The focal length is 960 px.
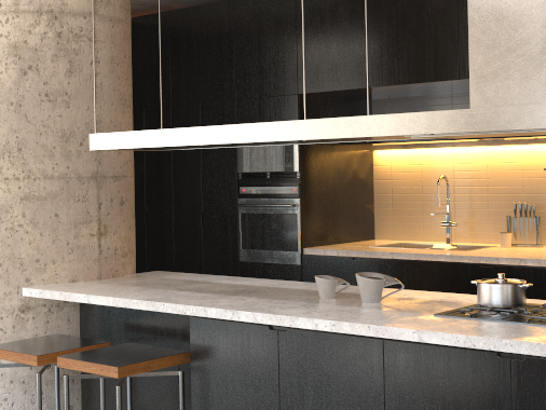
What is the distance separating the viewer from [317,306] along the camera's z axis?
4323 mm

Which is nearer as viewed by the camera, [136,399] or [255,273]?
[136,399]

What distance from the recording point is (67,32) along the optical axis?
5482mm

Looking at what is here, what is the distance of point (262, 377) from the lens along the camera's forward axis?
4.18 meters

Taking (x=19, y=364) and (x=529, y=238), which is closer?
(x=19, y=364)

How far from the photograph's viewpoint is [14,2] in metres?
5.42

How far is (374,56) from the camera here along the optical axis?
23.1ft

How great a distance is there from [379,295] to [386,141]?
3.50 metres

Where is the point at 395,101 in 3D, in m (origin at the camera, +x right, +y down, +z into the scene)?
(1.05, -0.88, 8.14)

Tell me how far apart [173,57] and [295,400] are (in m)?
4.99

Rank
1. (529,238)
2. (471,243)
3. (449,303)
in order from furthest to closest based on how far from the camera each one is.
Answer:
(471,243)
(529,238)
(449,303)

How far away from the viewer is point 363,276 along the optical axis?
14.7 feet

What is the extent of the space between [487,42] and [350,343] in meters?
1.31

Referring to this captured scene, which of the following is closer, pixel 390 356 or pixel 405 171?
pixel 390 356

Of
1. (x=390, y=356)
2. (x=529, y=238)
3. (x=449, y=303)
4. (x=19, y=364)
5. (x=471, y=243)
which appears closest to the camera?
(x=390, y=356)

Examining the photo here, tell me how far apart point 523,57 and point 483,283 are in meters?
1.00

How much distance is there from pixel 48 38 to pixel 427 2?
9.01ft

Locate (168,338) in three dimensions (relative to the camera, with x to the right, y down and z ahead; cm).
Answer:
(-55, 70, 507)

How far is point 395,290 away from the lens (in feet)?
15.8

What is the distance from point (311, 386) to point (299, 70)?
396 cm

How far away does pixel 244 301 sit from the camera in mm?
4557

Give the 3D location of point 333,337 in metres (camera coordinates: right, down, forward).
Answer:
(0.25, 0.54, 3.91)

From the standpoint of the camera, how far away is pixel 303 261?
298 inches
